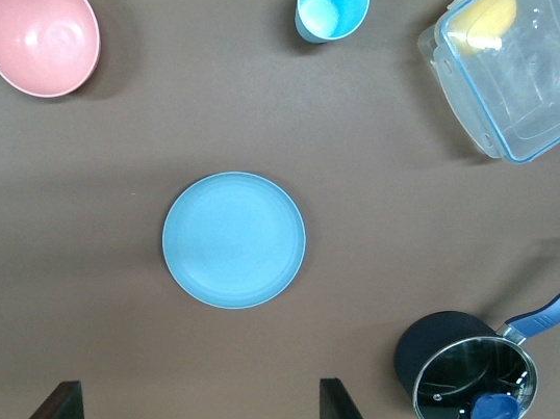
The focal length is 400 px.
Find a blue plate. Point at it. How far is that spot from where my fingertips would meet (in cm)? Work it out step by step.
Where the fingertips would meet: at (202, 385), depth ≈ 16.4 cm
Blue plate: at (234, 232), depth ≈ 57.9 cm
Forward = object depth - fingertip depth = 57.9 - 16.4 = 41.5 cm
Right of the fingertips ≈ 1.8 cm
Down from the fingertips ≈ -6.9 cm
Total distance = √(forward² + right² + down²) = √(41.5² + 1.8² + (-6.9)²) = 42.1 cm
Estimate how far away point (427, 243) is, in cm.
58.5
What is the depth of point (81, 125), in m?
0.54
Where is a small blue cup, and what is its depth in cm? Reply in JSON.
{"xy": [329, 12], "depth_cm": 49.7}
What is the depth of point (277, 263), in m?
0.59
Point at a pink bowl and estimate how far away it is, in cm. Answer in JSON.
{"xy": [41, 33], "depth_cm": 50.1}
